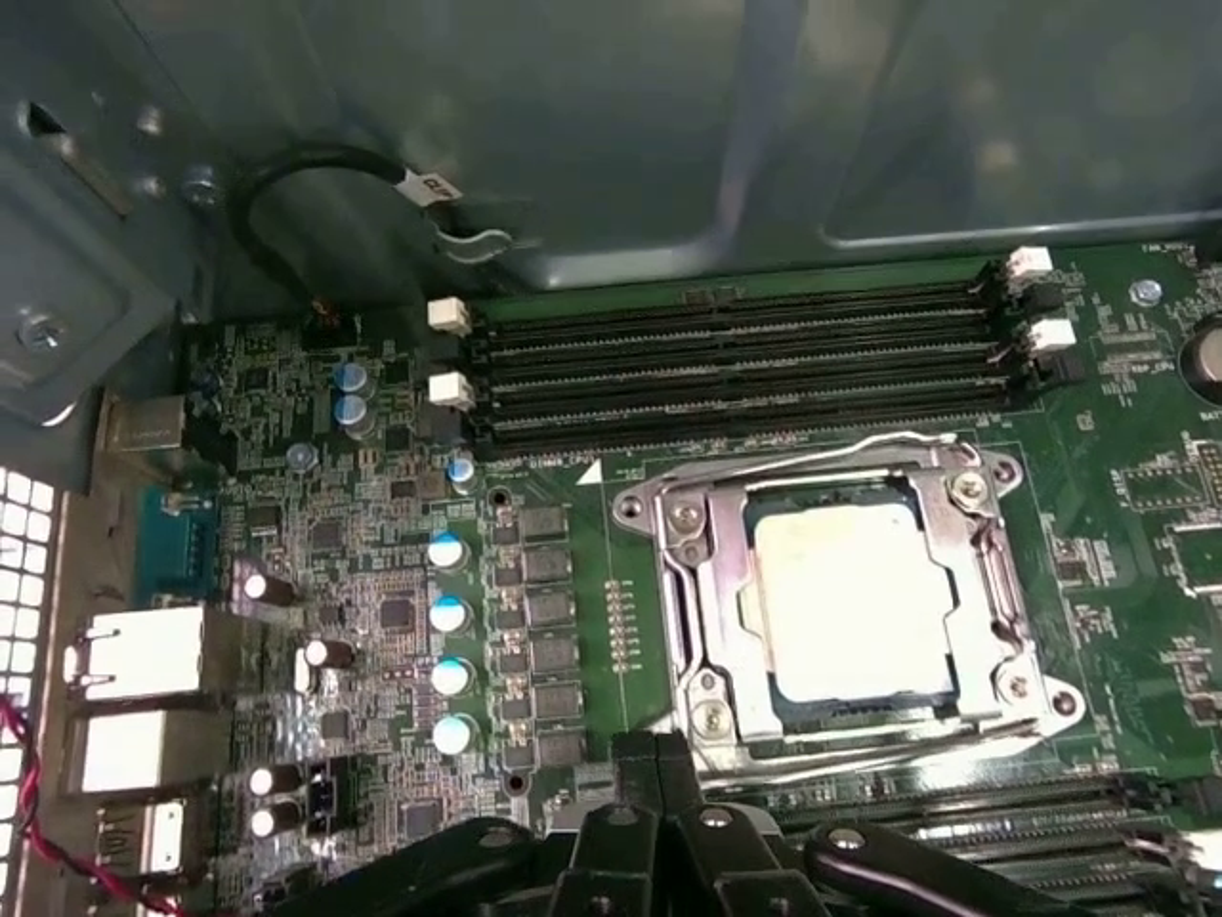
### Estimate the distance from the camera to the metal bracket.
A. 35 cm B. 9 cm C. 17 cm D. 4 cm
C

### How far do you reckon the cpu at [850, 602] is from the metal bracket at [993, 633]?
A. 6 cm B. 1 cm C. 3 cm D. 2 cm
C

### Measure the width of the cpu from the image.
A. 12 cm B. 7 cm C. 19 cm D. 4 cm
D

